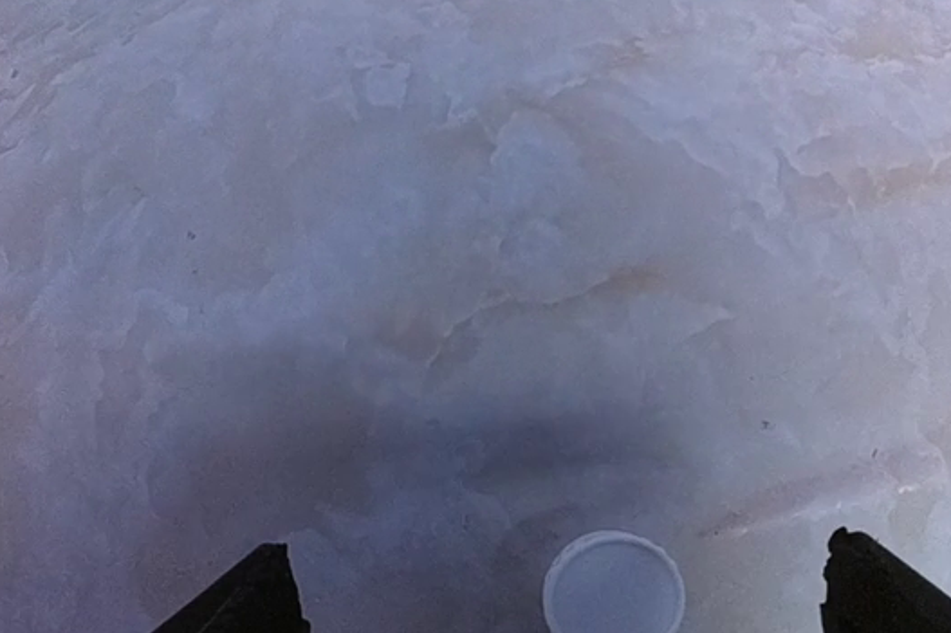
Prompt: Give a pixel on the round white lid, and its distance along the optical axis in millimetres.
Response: [614, 599], 117 mm

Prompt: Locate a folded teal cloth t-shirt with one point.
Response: I can't find the folded teal cloth t-shirt in this picture.

